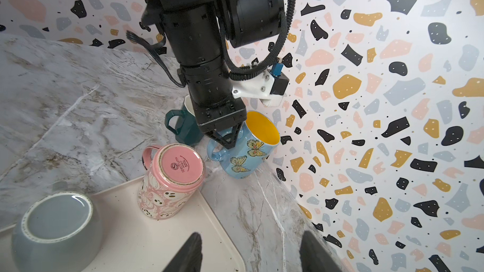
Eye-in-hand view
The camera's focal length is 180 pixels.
Input: Would the teal mug at column 181, row 126 be to the left of the fingers in this picture? Format: JSON
Output: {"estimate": true}
Input: What's the sideways direction that gets the gripper clear of the tray at column 219, row 246? Format: JSON
Output: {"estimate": "right"}
Input: In the displayed image, does the tray at column 219, row 246 lie down or up relative to the teal mug at column 181, row 126? Format: JSON
Output: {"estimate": "down"}
Input: Does a forward move of 800 millimeters take the gripper's fingertips past the teal mug at column 181, row 126? Format: JSON
Output: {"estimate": true}
